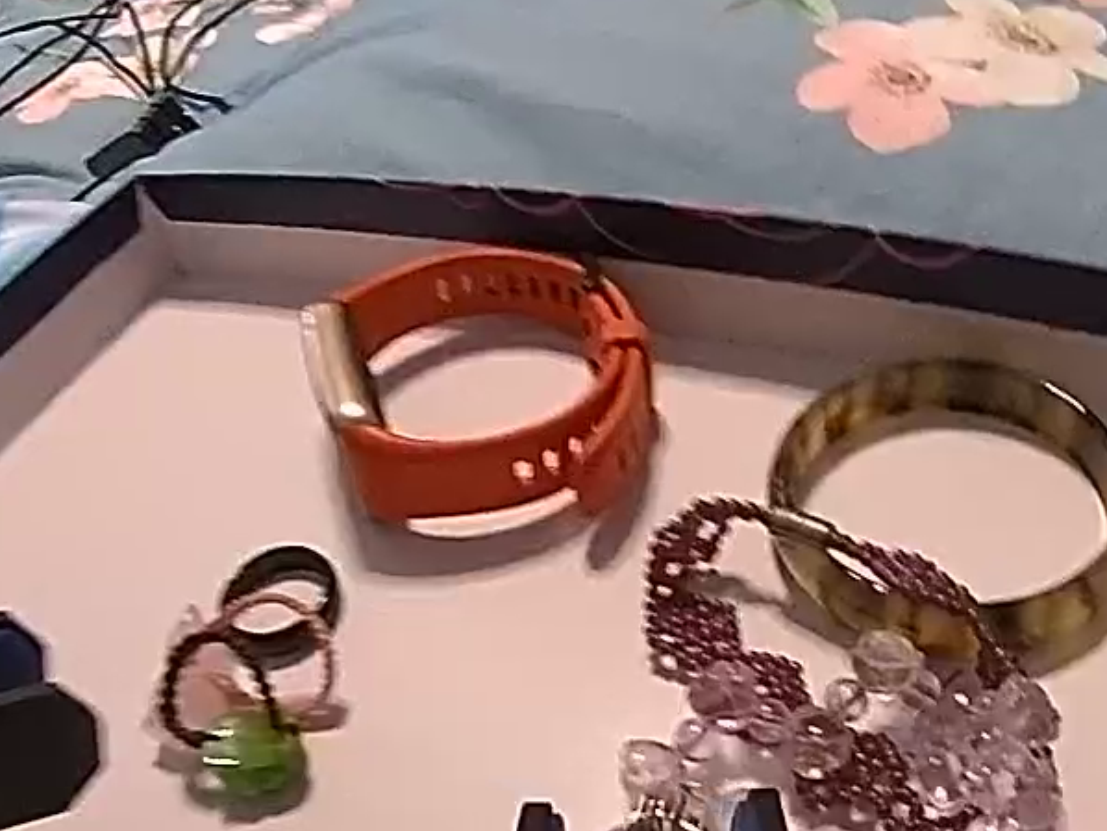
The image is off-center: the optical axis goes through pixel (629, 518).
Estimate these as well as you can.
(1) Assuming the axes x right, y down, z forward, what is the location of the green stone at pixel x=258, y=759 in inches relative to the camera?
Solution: (-2.3, 1.2, 6.4)
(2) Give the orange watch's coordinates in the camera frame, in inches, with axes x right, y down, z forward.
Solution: (-0.3, -0.7, 7.3)
